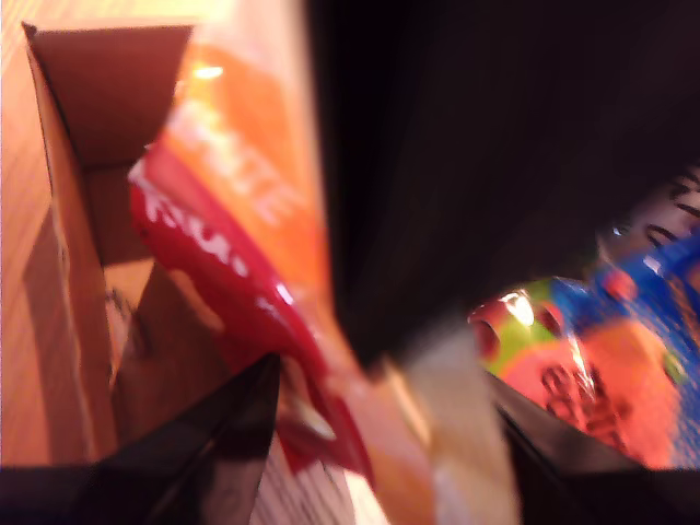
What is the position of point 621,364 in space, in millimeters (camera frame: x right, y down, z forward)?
(90, 34, 170)

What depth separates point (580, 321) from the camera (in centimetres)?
18.6

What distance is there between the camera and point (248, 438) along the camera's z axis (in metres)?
0.105

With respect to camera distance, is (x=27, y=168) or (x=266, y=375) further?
(x=27, y=168)

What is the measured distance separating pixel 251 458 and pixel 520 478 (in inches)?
2.17

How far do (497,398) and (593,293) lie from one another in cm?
10.3

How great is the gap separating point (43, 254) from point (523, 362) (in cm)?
17.5

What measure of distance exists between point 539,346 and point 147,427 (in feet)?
0.462

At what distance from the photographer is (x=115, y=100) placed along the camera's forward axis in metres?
0.155

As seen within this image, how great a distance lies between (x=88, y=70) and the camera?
14.1cm

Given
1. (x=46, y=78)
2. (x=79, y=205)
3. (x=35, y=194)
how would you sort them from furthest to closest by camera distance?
(x=35, y=194) → (x=79, y=205) → (x=46, y=78)

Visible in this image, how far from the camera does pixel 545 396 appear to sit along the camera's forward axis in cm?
17.4

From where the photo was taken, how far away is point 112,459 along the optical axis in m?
0.079

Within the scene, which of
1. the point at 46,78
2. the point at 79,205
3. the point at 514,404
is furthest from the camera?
the point at 79,205

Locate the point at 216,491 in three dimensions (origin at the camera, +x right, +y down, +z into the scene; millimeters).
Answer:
(-26, 41, 90)

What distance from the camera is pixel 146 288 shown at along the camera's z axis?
0.180 metres

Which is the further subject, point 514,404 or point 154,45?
point 154,45

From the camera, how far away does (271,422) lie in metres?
0.120

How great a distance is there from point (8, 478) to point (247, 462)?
54 millimetres

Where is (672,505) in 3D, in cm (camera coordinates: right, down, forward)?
(3.4, 2.6, 5.3)

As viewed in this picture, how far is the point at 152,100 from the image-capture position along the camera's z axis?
0.160m

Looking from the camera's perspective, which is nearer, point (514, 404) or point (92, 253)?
point (514, 404)
